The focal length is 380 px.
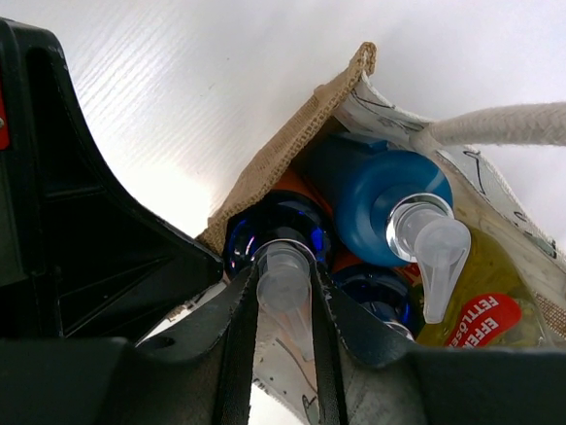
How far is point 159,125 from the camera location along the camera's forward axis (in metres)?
0.297

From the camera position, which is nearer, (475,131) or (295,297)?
(475,131)

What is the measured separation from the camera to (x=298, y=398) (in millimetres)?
176

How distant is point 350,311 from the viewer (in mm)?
95

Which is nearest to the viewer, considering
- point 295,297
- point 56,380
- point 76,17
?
point 56,380

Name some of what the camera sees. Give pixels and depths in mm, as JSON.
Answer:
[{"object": "yellow bottle", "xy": [487, 301], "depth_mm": 161}]

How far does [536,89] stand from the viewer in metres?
0.292

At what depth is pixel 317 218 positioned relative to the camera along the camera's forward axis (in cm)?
17.9

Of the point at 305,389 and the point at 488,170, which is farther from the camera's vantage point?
the point at 305,389

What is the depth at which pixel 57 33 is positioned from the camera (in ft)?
0.928

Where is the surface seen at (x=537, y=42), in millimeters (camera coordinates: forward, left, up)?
(285, -196, 131)

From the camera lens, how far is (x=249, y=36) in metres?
0.284

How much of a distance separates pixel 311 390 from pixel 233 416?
0.372 ft

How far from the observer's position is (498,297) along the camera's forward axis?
162 mm

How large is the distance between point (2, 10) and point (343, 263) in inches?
11.90

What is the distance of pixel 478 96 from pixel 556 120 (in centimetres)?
23.5

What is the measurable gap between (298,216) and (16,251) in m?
0.115

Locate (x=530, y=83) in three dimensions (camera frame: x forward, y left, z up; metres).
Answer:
(0.291, -0.195, 0.102)
